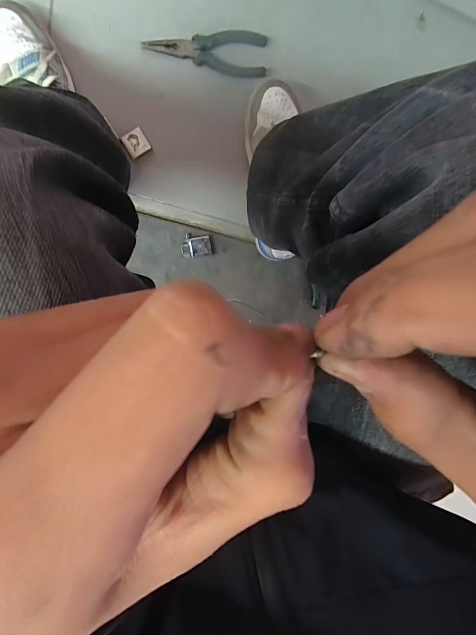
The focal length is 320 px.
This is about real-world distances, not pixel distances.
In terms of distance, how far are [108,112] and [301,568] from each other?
2.066 feet

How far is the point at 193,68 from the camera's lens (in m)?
0.53

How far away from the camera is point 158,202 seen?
1.896 ft

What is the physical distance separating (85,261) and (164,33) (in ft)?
1.95

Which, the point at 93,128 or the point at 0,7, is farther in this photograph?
the point at 0,7

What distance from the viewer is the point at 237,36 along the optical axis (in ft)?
1.70

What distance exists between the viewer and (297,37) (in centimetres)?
54.4

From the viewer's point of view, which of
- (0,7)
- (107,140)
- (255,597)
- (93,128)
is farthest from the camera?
(0,7)

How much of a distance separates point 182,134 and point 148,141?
0.06 m

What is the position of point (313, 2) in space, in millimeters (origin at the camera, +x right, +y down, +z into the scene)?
(122, -511, 526)

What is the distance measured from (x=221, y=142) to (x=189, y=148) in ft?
0.19

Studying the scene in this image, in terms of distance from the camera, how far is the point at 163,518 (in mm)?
73

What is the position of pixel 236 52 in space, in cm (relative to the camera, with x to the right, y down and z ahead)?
(-0.3, -43.0, 52.7)

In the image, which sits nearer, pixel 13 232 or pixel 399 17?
pixel 13 232

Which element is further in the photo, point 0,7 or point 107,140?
point 0,7

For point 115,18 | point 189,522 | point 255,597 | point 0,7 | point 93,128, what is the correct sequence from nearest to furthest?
point 189,522 → point 255,597 → point 93,128 → point 0,7 → point 115,18

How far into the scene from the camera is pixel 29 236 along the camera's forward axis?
103mm

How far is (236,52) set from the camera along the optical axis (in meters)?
0.53

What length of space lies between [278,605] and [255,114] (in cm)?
58.6

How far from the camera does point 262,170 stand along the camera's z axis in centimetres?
42.6

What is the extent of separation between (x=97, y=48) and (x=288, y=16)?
0.31 meters

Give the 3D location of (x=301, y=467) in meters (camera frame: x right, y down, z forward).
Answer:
(0.014, 0.032, 0.070)

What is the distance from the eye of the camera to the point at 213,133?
0.57 metres
